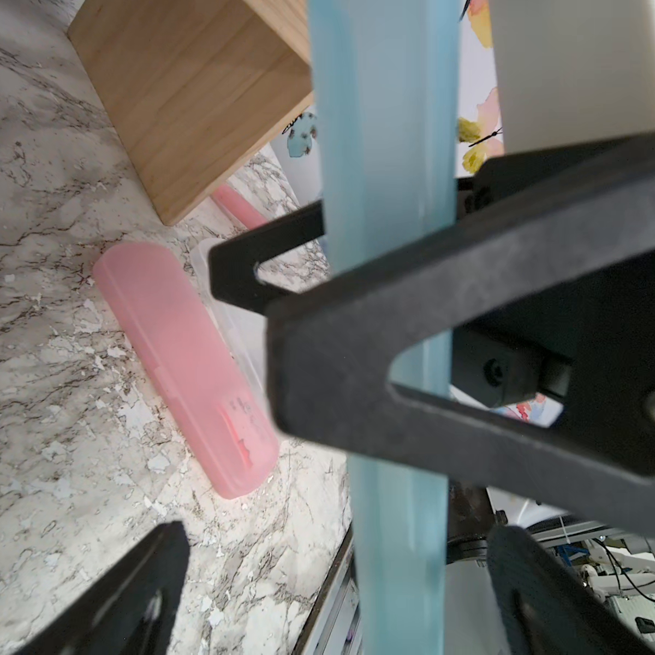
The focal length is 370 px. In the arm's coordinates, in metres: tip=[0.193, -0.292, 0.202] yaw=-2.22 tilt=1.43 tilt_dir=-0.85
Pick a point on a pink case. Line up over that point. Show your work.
Pink case: pixel (183, 363)
Going straight down, the gripper lands at: (1, 651)
Gap right in the image ≈ 0.016 m
Gap up in the image ≈ 0.171 m
Image right, in the arm's axes = (cos(yaw), sin(yaw)) = (cos(-2.22), sin(-2.22)) = (-0.605, -0.797)
Image up, in the arm's axes = (-sin(yaw), cos(yaw)) = (0.797, -0.605)
Move = gap right * image right + gap up * image up = 0.016 * (-0.605, -0.797) + 0.171 * (0.797, -0.605) = (0.127, -0.116) m
Goal = tip + move = (0.193, -0.292) + (0.127, -0.116) = (0.320, -0.408) m
Length of the move = sqrt(0.127^2 + (-0.116)^2) = 0.172 m
Lined up before the move (within 0.02 m)? 0.172 >= 0.02, so no
